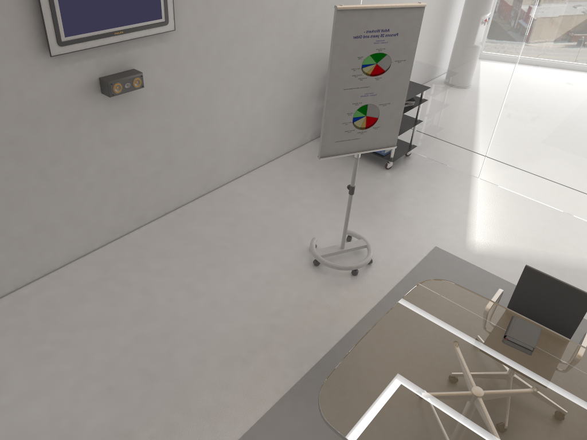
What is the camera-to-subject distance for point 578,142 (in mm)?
4929

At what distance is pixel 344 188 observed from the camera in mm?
5369

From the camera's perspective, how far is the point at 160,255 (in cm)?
429

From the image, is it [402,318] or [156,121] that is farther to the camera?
[156,121]

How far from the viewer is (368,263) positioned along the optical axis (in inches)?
168

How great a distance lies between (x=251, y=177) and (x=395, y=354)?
124 inches

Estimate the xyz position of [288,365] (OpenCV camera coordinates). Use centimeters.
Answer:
(-3, 99, 346)

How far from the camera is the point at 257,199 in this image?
5081 mm

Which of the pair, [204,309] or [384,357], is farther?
[204,309]

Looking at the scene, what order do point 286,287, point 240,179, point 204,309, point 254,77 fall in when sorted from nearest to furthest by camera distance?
point 204,309
point 286,287
point 254,77
point 240,179

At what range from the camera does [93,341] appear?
3509mm

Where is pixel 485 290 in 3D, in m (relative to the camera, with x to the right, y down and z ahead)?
(1.59, 0.59, 4.21)

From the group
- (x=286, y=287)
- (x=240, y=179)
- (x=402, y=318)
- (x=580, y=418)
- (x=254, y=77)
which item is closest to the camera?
(x=580, y=418)

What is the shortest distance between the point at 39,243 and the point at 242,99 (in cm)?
225

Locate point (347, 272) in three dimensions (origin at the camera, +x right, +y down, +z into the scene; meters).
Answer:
(0.45, 0.44, 4.28)

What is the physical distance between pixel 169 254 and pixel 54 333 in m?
1.10

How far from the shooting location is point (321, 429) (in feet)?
10.1

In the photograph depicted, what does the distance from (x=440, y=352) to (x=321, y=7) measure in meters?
3.93

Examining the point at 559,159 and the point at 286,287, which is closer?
the point at 286,287

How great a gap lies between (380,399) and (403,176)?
3.59 m

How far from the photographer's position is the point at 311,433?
3056 millimetres

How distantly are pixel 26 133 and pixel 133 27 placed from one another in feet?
3.45

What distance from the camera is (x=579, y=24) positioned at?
14.8 ft
